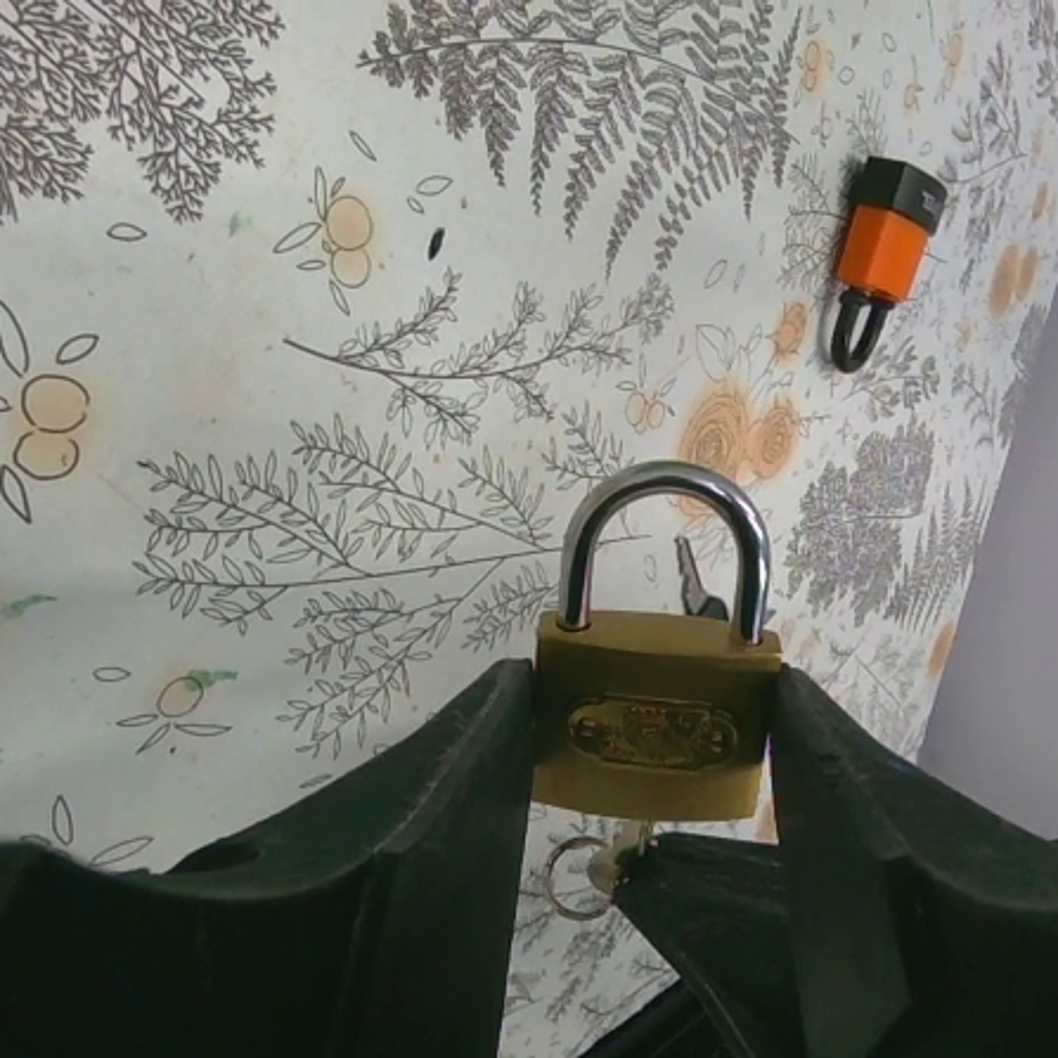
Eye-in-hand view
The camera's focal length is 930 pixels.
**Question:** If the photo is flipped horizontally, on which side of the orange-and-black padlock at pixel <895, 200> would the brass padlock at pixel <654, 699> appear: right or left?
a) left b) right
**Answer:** b

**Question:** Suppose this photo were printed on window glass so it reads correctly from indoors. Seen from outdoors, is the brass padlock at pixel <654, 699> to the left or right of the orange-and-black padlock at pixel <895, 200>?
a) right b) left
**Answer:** a

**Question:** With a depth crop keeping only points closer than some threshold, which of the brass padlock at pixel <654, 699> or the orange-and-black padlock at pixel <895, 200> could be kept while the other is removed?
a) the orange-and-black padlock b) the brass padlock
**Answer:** b

